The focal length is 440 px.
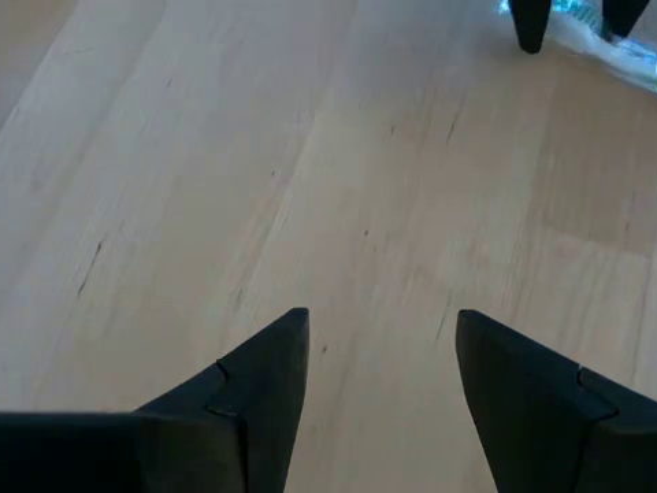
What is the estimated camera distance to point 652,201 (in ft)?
0.540

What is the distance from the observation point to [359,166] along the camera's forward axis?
183mm

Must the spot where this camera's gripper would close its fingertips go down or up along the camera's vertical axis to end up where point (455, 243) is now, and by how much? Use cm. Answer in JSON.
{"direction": "up", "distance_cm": 2.1}

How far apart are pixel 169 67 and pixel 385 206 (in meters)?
0.123

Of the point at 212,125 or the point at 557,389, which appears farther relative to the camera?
the point at 212,125

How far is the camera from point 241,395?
64 mm

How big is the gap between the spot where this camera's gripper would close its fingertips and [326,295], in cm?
6.1

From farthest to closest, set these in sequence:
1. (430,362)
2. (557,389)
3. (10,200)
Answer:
(10,200)
(430,362)
(557,389)

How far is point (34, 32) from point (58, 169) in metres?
0.083

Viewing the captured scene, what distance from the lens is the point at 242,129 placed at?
195 mm

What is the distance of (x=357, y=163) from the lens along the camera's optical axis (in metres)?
0.183

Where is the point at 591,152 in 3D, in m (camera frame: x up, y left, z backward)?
(0.037, -0.105, -0.173)

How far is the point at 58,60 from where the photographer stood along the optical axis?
8.60 inches

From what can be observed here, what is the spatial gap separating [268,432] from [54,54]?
231mm

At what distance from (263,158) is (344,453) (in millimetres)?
120

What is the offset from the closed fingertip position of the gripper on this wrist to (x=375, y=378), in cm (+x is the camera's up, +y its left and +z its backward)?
(-2.7, -0.4, -4.8)

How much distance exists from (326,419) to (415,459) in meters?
0.033

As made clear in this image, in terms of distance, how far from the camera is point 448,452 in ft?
0.481

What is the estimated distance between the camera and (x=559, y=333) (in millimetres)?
154

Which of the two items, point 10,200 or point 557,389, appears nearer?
point 557,389

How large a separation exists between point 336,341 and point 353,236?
0.041 meters

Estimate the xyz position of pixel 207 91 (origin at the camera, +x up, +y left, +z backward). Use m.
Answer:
(0.071, 0.055, -0.203)

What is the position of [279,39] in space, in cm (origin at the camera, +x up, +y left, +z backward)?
(9.7, 2.3, -20.8)

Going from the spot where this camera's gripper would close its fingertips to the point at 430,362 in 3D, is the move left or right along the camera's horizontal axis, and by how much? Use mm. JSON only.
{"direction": "right", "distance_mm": 23}

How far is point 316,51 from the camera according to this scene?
0.203 meters

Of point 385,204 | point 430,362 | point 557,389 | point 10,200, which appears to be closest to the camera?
point 557,389
